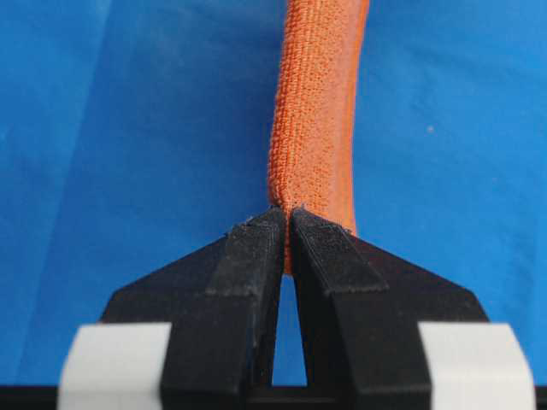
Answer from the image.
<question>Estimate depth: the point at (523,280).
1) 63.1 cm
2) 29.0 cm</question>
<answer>2</answer>
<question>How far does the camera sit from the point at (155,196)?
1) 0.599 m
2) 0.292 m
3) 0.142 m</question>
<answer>2</answer>
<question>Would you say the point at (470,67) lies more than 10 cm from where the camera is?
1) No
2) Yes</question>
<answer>2</answer>
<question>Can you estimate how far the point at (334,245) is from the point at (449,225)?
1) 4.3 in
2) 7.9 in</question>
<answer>2</answer>
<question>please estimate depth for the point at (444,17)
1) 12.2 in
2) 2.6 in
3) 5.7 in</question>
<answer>1</answer>
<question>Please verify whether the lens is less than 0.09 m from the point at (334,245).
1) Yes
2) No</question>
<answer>2</answer>
